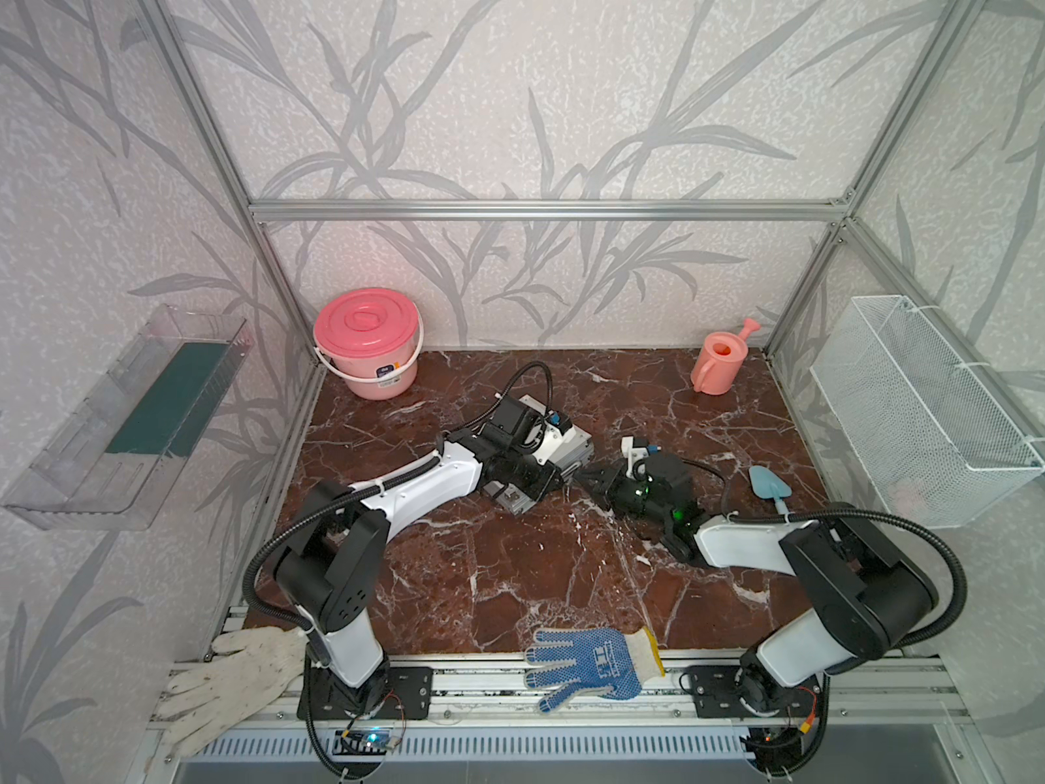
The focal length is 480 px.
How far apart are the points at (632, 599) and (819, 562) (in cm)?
43.5
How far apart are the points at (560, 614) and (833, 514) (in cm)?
48.6
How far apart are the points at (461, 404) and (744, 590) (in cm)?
68.9
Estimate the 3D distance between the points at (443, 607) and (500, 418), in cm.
37.3
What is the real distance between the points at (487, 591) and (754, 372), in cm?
83.2
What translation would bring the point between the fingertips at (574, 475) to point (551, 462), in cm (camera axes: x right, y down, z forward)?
-4.7, -3.5, -8.3
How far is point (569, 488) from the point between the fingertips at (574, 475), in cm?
10.7
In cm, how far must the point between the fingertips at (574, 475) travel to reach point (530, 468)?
13.1
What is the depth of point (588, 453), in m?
0.936
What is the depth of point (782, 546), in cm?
49.9
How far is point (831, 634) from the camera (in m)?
0.487
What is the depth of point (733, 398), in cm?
114.5
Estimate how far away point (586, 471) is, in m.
0.867
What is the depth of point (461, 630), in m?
0.815
